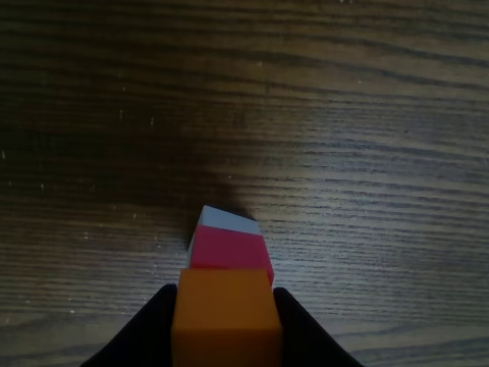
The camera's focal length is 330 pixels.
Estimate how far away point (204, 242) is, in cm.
11.7
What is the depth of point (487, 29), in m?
0.13
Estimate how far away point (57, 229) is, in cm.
15.0
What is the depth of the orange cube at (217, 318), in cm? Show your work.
Real size ≈ 2.5 cm
Edges: (173, 318), (278, 318)
Size in pixels = 278 - 173 = 105 px
Distance from the camera = focal length * real size / size in pixels = 330 * 2.5 / 105 = 7.9 cm
